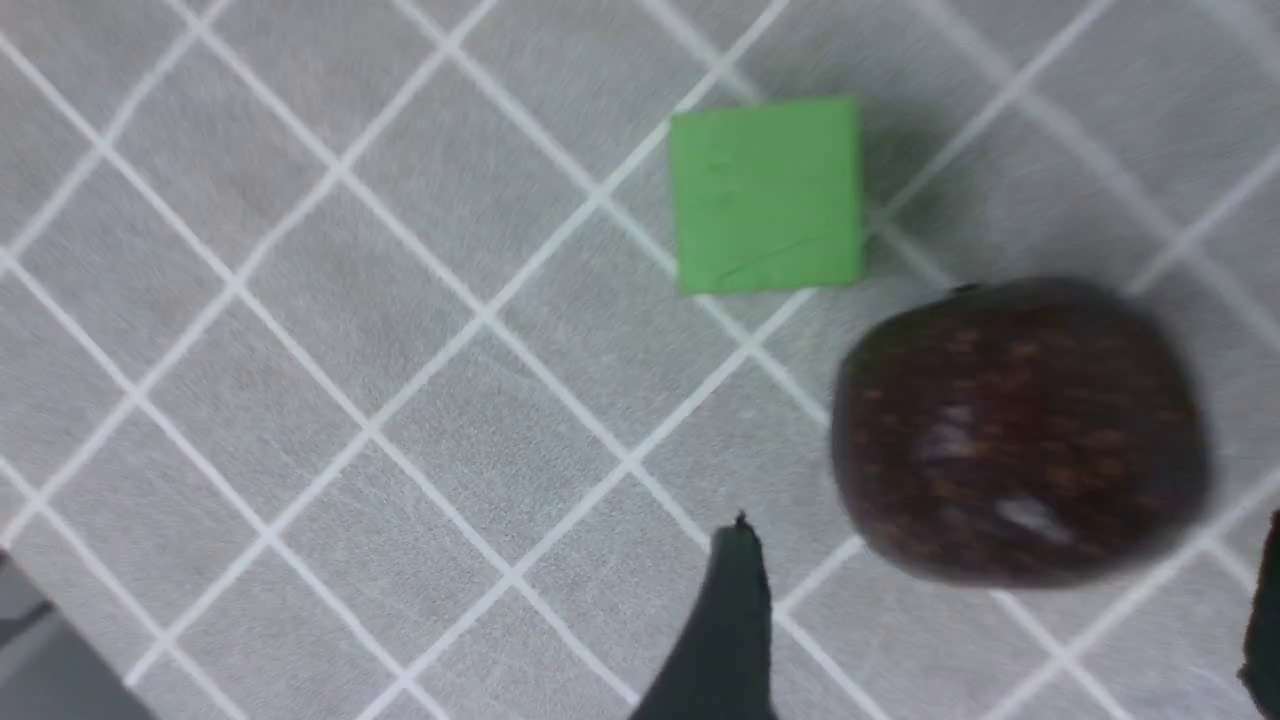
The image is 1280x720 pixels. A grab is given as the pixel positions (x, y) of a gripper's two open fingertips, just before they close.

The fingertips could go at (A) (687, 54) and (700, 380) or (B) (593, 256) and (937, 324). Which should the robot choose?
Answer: A

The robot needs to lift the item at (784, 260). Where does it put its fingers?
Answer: [[635, 226], [908, 196]]

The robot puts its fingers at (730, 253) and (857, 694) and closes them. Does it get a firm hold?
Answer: No

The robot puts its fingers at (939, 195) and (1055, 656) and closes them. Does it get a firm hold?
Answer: Yes

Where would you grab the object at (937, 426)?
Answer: [[773, 451], [1252, 392]]

